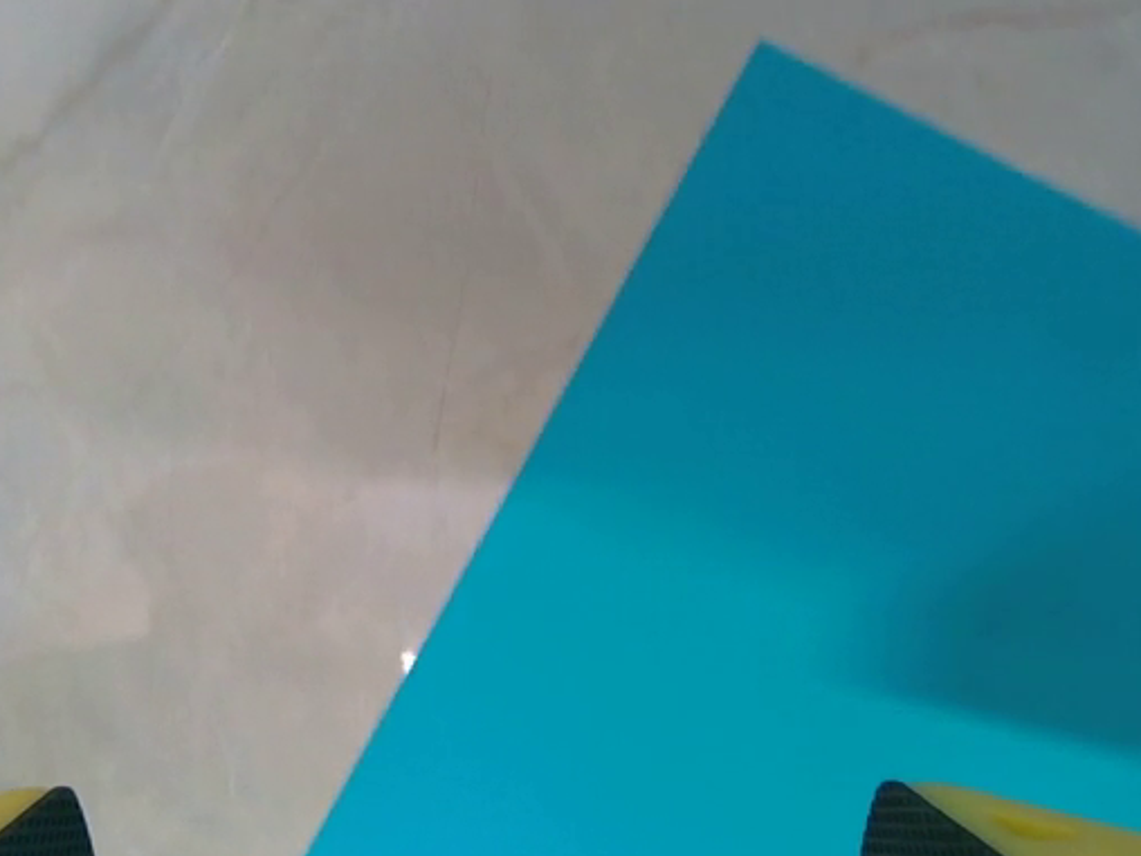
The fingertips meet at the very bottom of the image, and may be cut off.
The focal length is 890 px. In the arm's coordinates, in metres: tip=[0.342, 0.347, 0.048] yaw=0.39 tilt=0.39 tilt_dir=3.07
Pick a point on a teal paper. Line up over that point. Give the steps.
Teal paper: pixel (883, 376)
Going straight down, the gripper lands at: (556, 685)
Gap right in the picture ≈ 0.037 m
Gap up in the picture ≈ 0.044 m
Picture right, in the arm's axes = (cos(yaw), sin(yaw)) = (cos(0.39), sin(0.39)) = (0.925, 0.380)
Picture up, in the arm's axes = (-sin(yaw), cos(yaw)) = (-0.380, 0.925)
Move = gap right × picture right + gap up × picture up = 0.037 × (0.925, 0.380) + 0.044 × (-0.380, 0.925) = (0.018, 0.055) m
Target = tip + move = (0.342, 0.347) + (0.018, 0.055) = (0.360, 0.402) m
Distance to move = √(0.018² + 0.055²) = 0.058 m
Lined up to begin with (within 0.02 m)? 0.058 ≥ 0.02, so no
